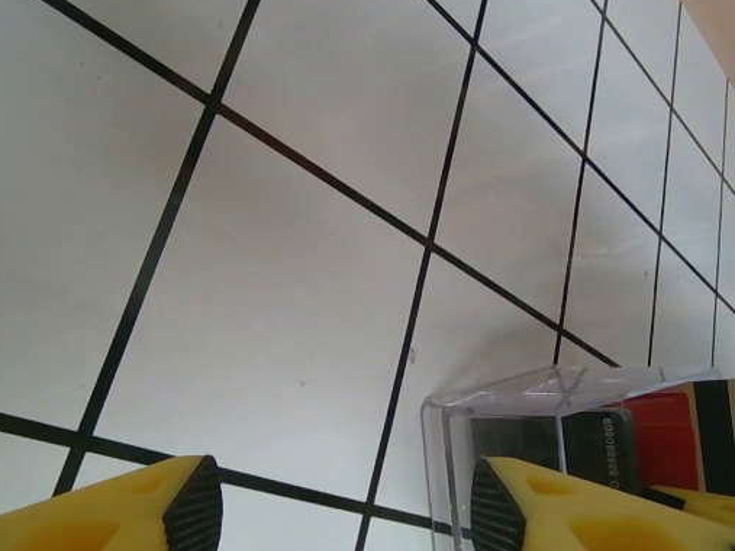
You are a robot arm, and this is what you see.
Prompt: tcp to the credit cards at pixel x=658, y=431 along the approach axis, how far
Response: Roughly 0.107 m.

Prompt: How far to the left or right of where the gripper is pointing is the credit cards at pixel x=658, y=431?
Response: Right 0.126 m.

